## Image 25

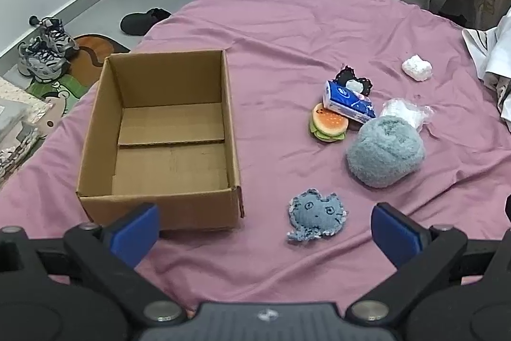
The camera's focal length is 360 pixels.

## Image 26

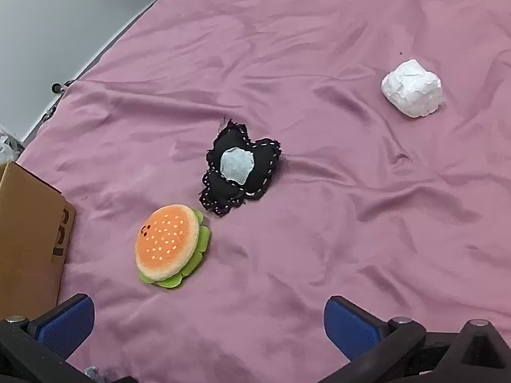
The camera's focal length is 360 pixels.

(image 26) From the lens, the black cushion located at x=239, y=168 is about 25.8 centimetres away.
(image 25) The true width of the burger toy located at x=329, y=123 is 5.4 centimetres.
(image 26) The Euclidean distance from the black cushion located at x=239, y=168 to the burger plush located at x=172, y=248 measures 7.4 centimetres.
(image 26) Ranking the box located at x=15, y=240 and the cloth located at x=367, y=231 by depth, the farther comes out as the box.
